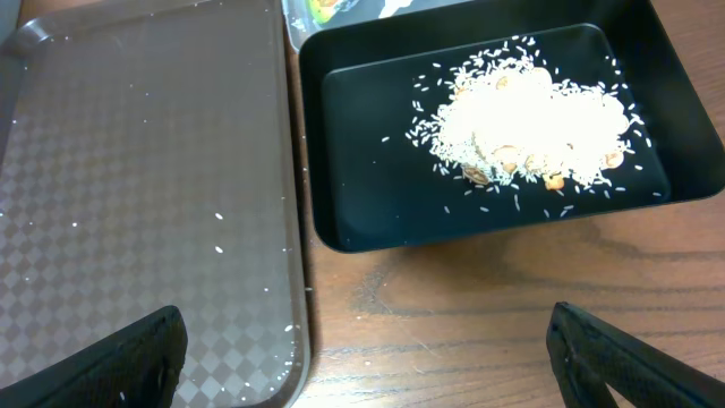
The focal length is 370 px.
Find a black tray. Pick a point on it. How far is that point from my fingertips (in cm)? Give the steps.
Where the fingertips would meet: at (358, 337), depth ≈ 9.5 cm
Black tray: at (383, 198), depth ≈ 29.3 cm
Forward = object depth - fingertip depth = 29.3 - 9.5 = 19.8 cm
Right of the fingertips ≈ 2.0 cm
Down from the fingertips ≈ -3.8 cm
Straight-line distance = √(forward² + right² + down²) = √(19.8² + 2.0² + (-3.8)²) = 20.3 cm
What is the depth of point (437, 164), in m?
0.296
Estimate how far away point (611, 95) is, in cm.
29.4
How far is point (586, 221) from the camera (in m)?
0.272
